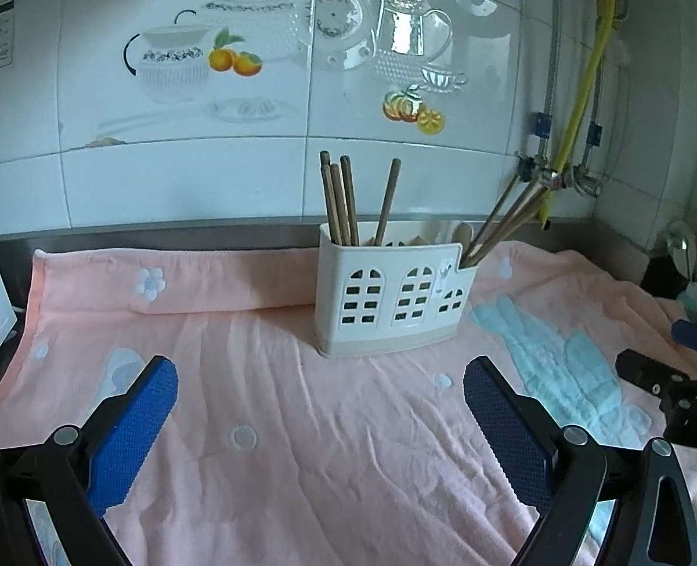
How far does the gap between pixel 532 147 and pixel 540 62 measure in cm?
15.3

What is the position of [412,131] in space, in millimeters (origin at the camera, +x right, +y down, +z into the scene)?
(93, -209, 462)

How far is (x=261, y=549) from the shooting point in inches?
8.17

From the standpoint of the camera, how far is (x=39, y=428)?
0.770 feet

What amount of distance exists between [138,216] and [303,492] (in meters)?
0.383

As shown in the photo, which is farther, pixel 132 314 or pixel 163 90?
pixel 132 314

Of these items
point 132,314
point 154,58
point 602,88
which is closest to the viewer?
point 154,58

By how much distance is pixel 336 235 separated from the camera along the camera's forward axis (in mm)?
331

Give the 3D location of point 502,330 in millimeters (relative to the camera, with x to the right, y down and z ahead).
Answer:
(226, 71, 489)

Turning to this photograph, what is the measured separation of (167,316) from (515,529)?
1.518ft

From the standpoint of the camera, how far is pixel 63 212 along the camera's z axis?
0.363 meters

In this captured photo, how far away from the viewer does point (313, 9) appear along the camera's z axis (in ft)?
1.107

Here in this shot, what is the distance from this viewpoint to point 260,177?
433 mm

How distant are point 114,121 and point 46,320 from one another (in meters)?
0.282

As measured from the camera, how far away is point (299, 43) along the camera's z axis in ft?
1.170

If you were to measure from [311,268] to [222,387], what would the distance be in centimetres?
19.5

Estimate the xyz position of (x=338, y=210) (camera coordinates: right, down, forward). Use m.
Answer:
(-0.008, -0.062, 0.305)

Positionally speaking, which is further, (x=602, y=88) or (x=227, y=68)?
(x=602, y=88)

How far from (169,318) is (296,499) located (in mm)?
287

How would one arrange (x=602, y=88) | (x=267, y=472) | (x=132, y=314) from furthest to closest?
(x=602, y=88)
(x=132, y=314)
(x=267, y=472)

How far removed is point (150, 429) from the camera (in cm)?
8.6

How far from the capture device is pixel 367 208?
1.648 ft

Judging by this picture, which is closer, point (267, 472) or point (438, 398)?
point (267, 472)
